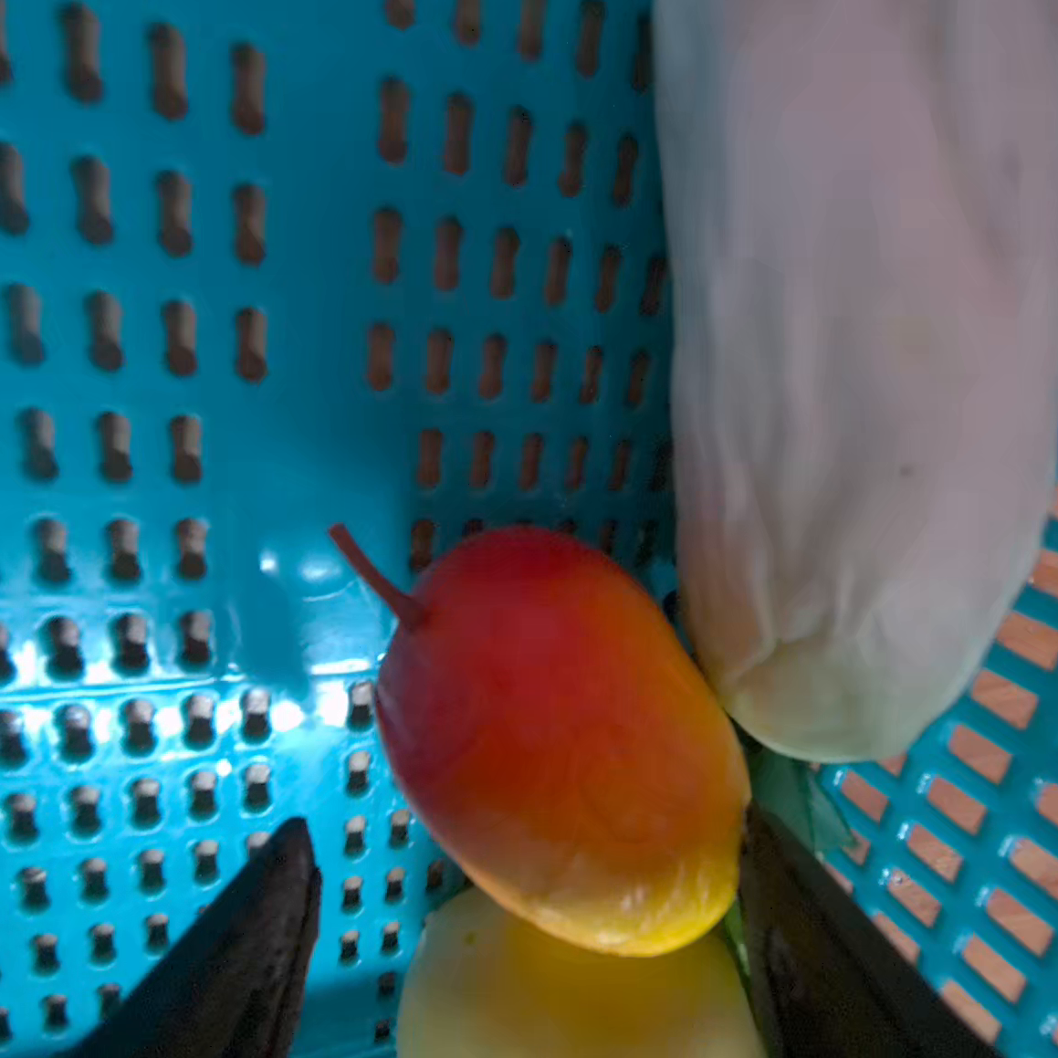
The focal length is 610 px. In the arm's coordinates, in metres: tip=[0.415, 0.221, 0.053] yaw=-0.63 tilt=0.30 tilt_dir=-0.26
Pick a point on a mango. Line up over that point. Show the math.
Mango: at (555, 724)
Spot straight below the gripper: (522, 844)
Error right in the picture ≈ 0.003 m
Error up in the picture ≈ 0.027 m
Picture right, in the arm's axes = (cos(yaw), sin(yaw)) = (cos(-0.63), sin(-0.63)) = (0.808, -0.589)
Picture up, in the arm's axes = (-sin(yaw), cos(yaw)) = (0.589, 0.808)
Move = error right * picture right + error up * picture up = 0.003 * (0.808, -0.589) + 0.027 * (0.589, 0.808) = (0.018, 0.020) m
Target = tip + move = (0.415, 0.221) + (0.018, 0.020) = (0.433, 0.241) m
Distance to move = sqrt(0.018^2 + 0.020^2) = 0.027 m
Already lined up (within 0.02 m)? 0.027 >= 0.02, so no
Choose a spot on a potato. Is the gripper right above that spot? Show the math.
Potato: at (575, 1000)
Spot straight below the gripper: (522, 844)
Error right in the picture ≈ 0.010 m
Error up in the picture ≈ -0.037 m
Picture right, in the arm's axes = (cos(yaw), sin(yaw)) = (cos(-0.63), sin(-0.63)) = (0.808, -0.589)
Picture up, in the arm's axes = (-sin(yaw), cos(yaw)) = (0.589, 0.808)
Move = error right * picture right + error up * picture up = 0.010 * (0.808, -0.589) + (-0.037) * (0.589, 0.808) = (-0.014, -0.036) m
Target = tip + move = (0.415, 0.221) + (-0.014, -0.036) = (0.401, 0.185) m
Distance to move = sqrt((-0.014)^2 + (-0.036)^2) = 0.039 m
Lined up (within 0.02 m)? 0.039 >= 0.02, so no
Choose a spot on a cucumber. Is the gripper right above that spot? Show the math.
Cucumber: at (858, 345)
Spot straight below the gripper: (522, 844)
Error right in the picture ≈ 0.038 m
Error up in the picture ≈ 0.071 m
Picture right, in the arm's axes = (cos(yaw), sin(yaw)) = (cos(-0.63), sin(-0.63)) = (0.808, -0.589)
Picture up, in the arm's axes = (-sin(yaw), cos(yaw)) = (0.589, 0.808)
Move = error right * picture right + error up * picture up = 0.038 * (0.808, -0.589) + 0.071 * (0.589, 0.808) = (0.073, 0.035) m
Target = tip + move = (0.415, 0.221) + (0.073, 0.035) = (0.488, 0.256) m
Distance to move = sqrt(0.073^2 + 0.035^2) = 0.081 m
Lined up (within 0.02 m)? 0.081 >= 0.02, so no
